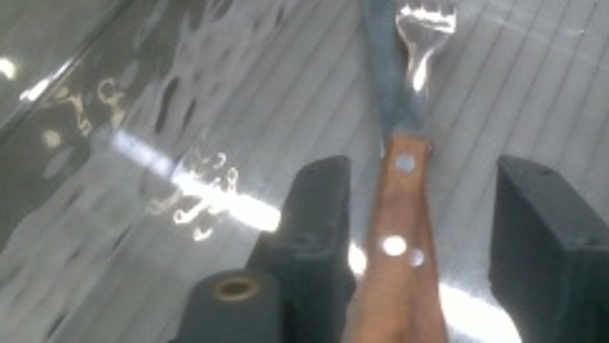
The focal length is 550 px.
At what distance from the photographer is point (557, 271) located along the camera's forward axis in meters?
0.071

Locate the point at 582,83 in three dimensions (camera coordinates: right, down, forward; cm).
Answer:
(11.3, -3.6, 20.9)

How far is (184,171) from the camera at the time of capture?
0.200 metres

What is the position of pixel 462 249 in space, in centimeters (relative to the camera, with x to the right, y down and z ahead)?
(5.6, 2.7, 18.6)

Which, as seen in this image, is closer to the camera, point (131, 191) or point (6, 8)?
point (6, 8)

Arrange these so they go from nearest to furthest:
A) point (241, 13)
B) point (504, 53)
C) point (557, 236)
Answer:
point (557, 236) < point (241, 13) < point (504, 53)

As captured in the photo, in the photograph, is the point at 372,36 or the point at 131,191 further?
the point at 372,36

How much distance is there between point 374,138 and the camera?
0.203 metres

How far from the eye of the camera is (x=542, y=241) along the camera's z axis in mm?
76

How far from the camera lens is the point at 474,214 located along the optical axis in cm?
19.1

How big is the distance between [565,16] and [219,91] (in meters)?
0.149

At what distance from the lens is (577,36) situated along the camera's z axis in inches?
8.57

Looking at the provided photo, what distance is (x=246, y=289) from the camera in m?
0.069

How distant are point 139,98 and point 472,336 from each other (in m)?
0.128

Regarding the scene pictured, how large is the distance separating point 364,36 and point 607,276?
0.168m

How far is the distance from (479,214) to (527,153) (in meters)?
0.032

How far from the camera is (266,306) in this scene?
0.065 metres

